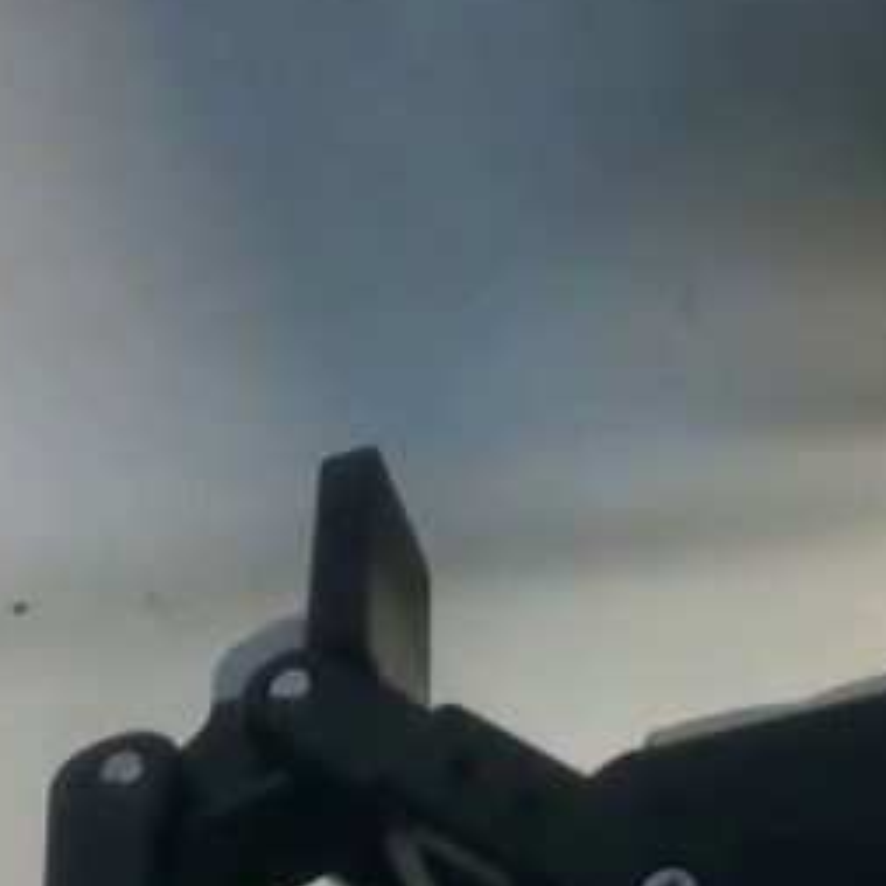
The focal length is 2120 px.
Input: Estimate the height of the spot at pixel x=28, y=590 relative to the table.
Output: 0.0 centimeters
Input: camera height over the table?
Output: 45.2 centimeters
